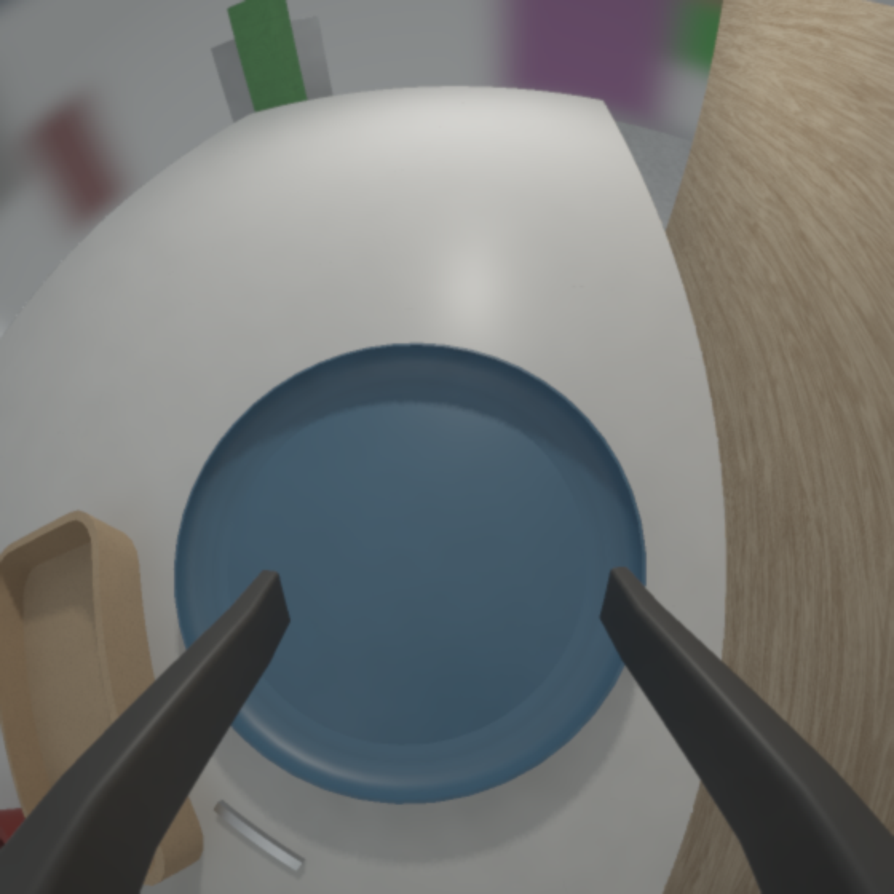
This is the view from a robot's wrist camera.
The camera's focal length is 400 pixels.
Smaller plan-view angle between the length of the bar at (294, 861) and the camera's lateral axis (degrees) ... 27
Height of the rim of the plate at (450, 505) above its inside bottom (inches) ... 0.9
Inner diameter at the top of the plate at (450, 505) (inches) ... 10.5
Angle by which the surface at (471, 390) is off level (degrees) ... 23
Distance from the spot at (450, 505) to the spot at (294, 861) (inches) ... 9.6
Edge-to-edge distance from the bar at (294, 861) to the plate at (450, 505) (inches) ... 2.7
